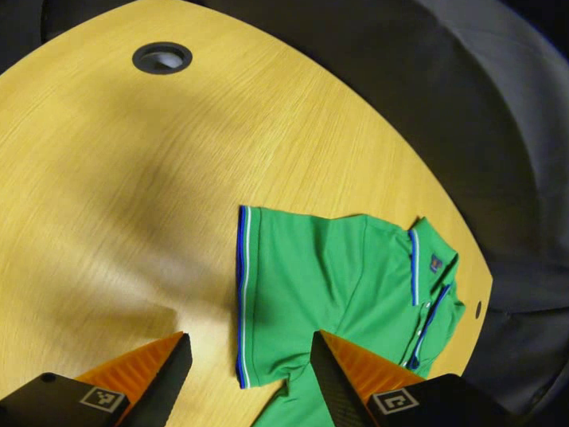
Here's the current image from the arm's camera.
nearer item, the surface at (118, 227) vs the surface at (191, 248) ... The surface at (118, 227).
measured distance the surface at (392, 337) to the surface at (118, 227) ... 29.3 centimeters.
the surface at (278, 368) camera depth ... 15.7 centimeters.
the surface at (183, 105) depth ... 16.9 centimeters.
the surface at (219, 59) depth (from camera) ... 19.5 centimeters.
